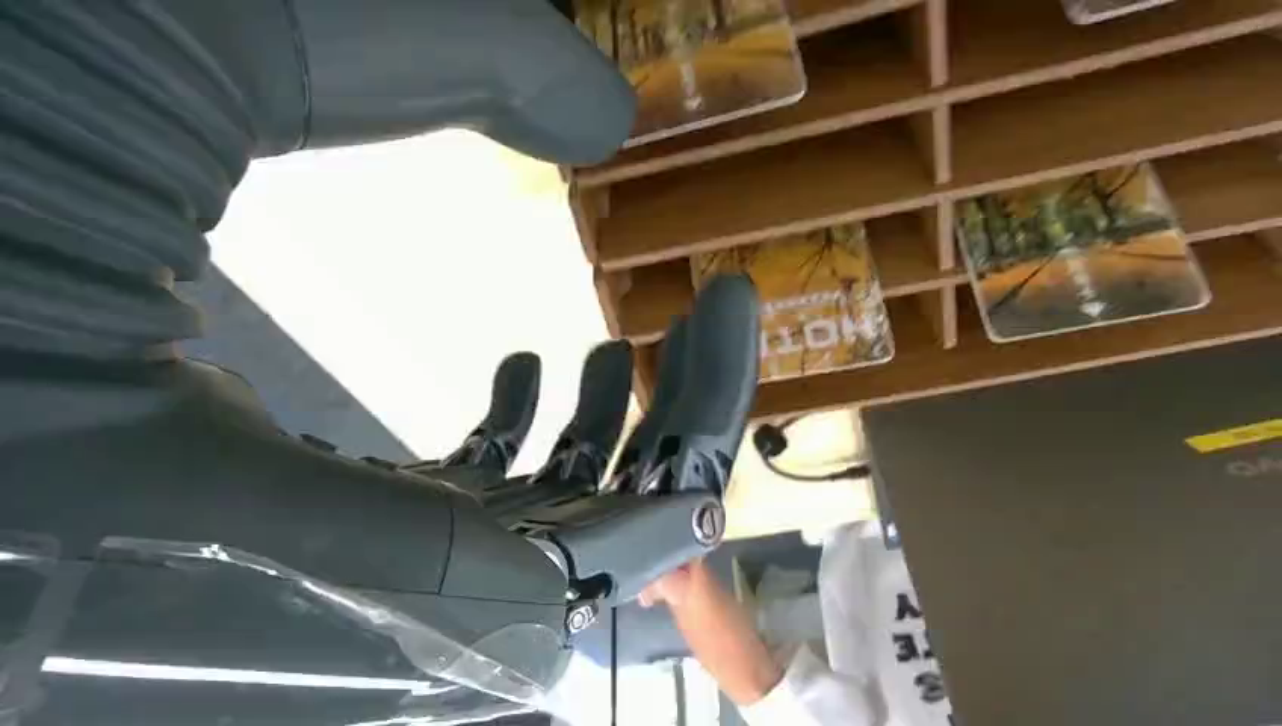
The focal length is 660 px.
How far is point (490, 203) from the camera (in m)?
0.307
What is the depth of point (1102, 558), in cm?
28.6
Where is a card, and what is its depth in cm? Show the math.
Position in the image: (1075, 248)
Edge pixels: (970, 277), (1180, 233)
Size in the image = sqrt((1180 - 970)**2 + (277 - 233)**2) = 215 px
Actual size ~ 5.5 cm
Depth = focal length * actual size / size in the image = 660 * 5.5 / 215 = 16.9 cm
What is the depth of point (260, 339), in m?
1.534
